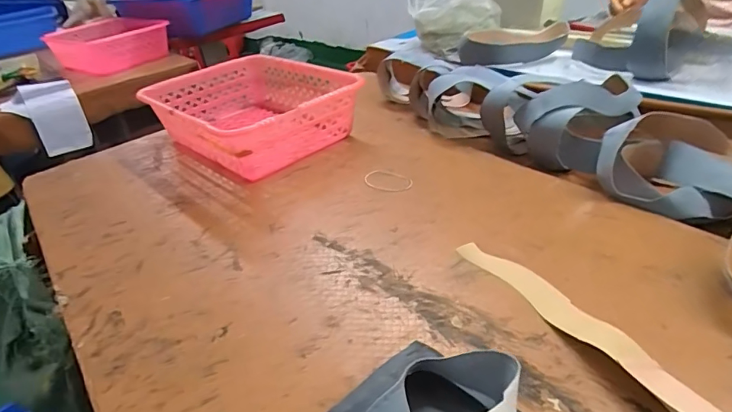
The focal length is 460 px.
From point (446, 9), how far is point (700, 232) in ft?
2.406

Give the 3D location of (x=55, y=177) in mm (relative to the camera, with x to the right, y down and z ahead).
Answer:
(-623, -56, 910)

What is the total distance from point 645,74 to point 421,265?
56.9cm

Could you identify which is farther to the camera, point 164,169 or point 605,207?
point 164,169

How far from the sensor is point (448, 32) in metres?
1.102

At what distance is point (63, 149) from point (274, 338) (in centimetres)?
121.3

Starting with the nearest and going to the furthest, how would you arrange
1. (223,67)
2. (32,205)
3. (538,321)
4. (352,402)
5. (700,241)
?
(352,402)
(538,321)
(700,241)
(32,205)
(223,67)

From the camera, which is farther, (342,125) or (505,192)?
(342,125)

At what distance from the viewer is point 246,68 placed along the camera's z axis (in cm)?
108.6

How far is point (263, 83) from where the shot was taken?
111.2 cm

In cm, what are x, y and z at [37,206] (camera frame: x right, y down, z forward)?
(-58.8, 0.0, 81.2)

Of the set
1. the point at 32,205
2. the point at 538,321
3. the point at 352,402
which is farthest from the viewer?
the point at 32,205

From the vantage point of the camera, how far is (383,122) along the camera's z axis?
3.339ft

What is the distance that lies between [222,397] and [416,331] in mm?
211

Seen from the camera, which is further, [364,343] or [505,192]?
[505,192]

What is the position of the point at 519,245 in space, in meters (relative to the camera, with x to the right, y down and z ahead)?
(0.201, 0.052, 0.604)

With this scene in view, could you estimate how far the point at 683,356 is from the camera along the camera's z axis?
17.71 inches

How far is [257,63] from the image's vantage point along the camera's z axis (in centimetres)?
107.6

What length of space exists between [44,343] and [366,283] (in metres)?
0.480

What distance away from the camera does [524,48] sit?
3.345 ft

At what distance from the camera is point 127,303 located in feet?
1.918

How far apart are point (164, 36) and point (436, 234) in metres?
1.395

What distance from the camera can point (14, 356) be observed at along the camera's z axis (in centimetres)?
79.5
